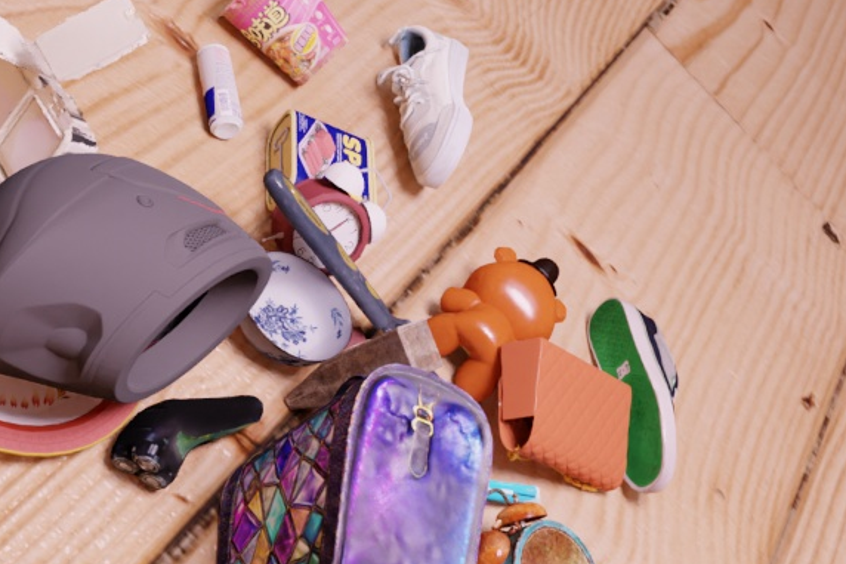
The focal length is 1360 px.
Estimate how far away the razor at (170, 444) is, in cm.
108.6
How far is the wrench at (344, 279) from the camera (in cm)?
123.4
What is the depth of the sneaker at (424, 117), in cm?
145.1
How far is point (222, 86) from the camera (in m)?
1.292
